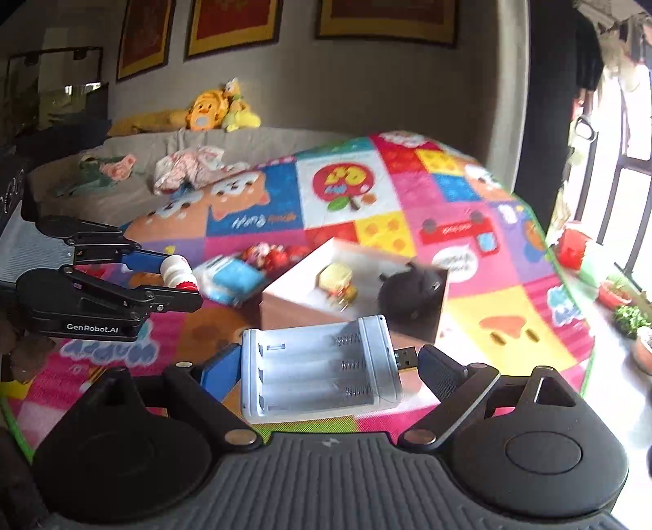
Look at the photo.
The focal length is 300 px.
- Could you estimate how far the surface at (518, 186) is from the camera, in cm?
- 96 cm.
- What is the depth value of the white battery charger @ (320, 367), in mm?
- About 114 mm.
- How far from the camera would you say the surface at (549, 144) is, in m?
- About 0.86 m from the camera.
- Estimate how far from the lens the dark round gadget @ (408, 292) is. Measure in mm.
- It's roughly 386 mm from the lens.
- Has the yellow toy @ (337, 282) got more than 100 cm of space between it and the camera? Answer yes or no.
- No.
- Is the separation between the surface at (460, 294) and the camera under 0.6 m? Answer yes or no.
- Yes.
